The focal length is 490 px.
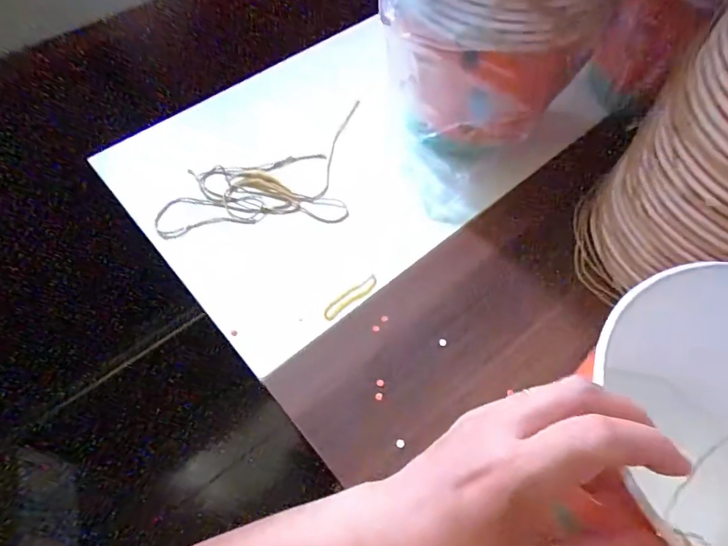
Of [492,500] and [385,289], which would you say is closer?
[492,500]

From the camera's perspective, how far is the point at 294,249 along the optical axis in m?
0.423

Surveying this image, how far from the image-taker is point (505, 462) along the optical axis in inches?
7.38

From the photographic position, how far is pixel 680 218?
13.34 inches

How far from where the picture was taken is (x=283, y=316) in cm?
39.0

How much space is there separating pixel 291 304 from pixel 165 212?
153 millimetres

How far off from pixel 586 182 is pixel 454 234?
14.5 centimetres

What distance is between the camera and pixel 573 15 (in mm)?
335

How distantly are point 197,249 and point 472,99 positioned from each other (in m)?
0.259

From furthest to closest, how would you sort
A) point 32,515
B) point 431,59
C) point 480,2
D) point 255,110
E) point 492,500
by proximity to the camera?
point 255,110 > point 431,59 > point 480,2 > point 32,515 > point 492,500

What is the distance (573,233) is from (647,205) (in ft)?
0.263

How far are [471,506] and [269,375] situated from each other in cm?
20.7

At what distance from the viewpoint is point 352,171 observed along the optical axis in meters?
0.473

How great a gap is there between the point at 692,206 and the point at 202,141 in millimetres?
431

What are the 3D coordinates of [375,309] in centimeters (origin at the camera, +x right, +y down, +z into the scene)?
(0.9, 2.9, 39.5)

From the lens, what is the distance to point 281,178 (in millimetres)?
460

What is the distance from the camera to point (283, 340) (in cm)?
37.8

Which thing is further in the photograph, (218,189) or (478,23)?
(218,189)

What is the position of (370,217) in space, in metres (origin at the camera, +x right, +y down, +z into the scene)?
(0.006, -0.051, 0.447)

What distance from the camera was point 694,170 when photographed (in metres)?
0.316

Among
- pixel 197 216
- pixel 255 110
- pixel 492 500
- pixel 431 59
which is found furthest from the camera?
pixel 255 110

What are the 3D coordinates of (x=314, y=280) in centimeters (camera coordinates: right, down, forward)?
(-4.1, 0.6, 40.7)

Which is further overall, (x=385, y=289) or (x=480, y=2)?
(x=385, y=289)
